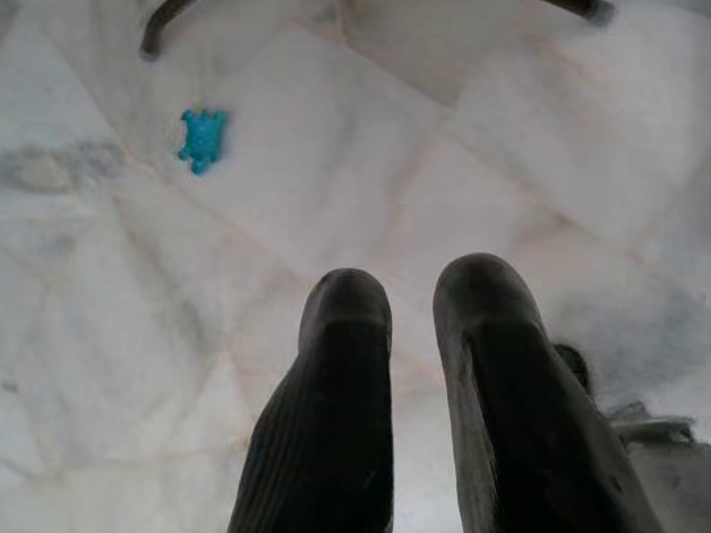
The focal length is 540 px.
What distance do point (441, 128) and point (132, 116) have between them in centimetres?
47.7

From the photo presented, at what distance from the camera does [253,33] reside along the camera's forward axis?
0.763m

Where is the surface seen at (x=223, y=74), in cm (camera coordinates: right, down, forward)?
(-18.8, -27.4, 77.4)

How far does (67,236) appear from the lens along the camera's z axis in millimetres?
866

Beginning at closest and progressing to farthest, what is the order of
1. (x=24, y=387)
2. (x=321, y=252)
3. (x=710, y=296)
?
(x=710, y=296) < (x=321, y=252) < (x=24, y=387)

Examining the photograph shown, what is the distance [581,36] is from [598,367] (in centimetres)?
38.8

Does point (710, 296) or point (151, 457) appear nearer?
point (710, 296)

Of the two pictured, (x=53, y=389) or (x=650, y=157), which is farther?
(x=53, y=389)

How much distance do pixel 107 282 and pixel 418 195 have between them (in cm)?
49.9

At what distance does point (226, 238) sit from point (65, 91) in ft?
1.285

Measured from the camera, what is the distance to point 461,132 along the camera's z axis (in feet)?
2.166

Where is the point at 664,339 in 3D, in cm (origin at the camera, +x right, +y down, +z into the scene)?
(34.4, 8.2, 58.1)

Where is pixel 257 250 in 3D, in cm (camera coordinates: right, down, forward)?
(-13.2, -2.2, 74.2)

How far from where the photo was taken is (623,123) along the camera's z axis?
0.602 meters

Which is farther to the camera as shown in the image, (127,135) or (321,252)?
(127,135)

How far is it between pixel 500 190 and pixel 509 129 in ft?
0.244

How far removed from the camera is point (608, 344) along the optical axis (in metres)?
0.599

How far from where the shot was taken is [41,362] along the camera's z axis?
879 millimetres

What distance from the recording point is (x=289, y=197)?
72.9 centimetres

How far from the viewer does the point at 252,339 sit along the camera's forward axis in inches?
29.29

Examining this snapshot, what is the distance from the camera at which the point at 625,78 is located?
0.603 meters

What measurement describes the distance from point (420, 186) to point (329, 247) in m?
0.143

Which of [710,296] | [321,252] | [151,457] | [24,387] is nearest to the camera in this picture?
[710,296]
